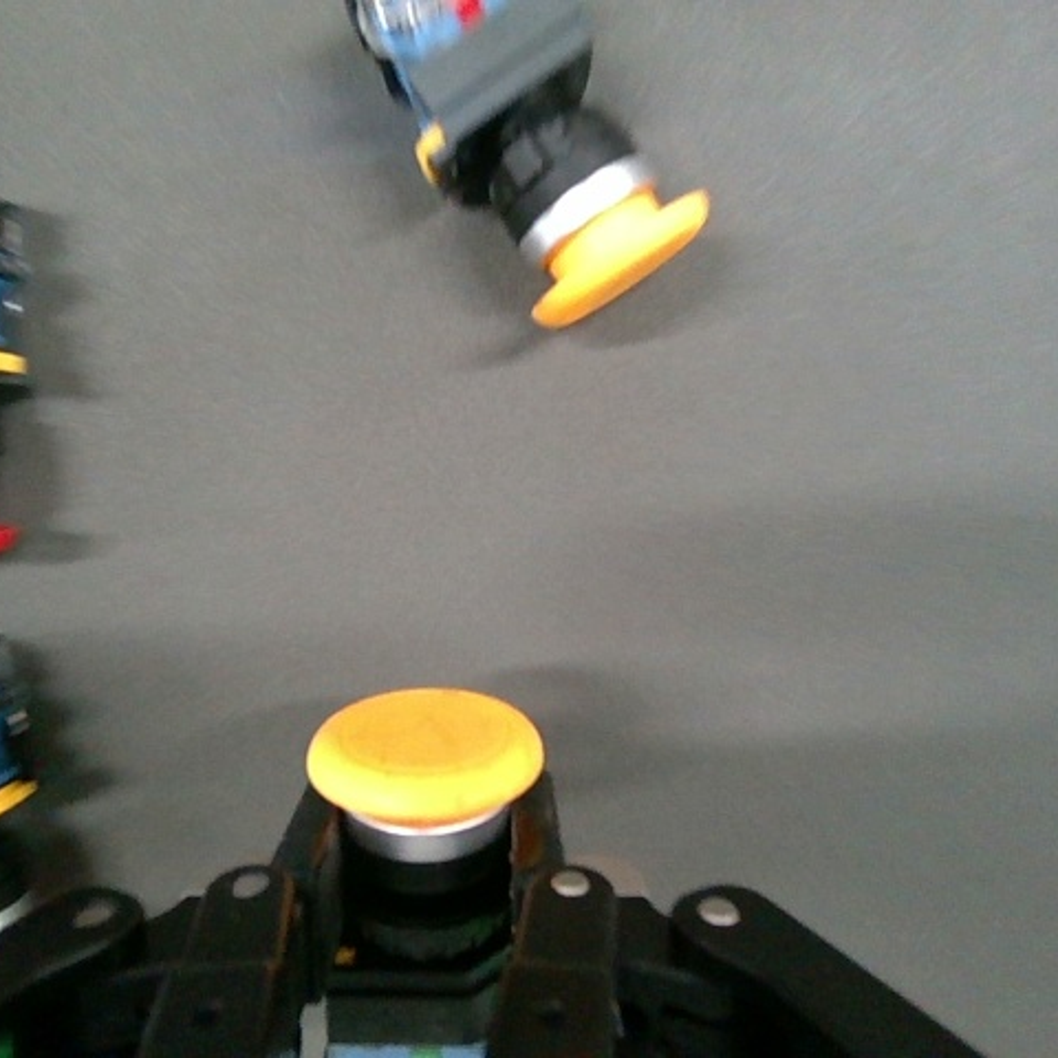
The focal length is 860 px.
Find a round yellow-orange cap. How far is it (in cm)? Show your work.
Pixel: (422, 761)
Edge pixels: (307, 759), (545, 759)
Span in pixels = 545 - 307 = 238 px
Actual span ~ 4.0 cm
Depth = focal length * actual span / span in pixels = 860 * 4.0 / 238 = 14.5 cm
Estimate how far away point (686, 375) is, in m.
0.189
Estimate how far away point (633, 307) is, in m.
0.187
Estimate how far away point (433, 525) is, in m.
0.196
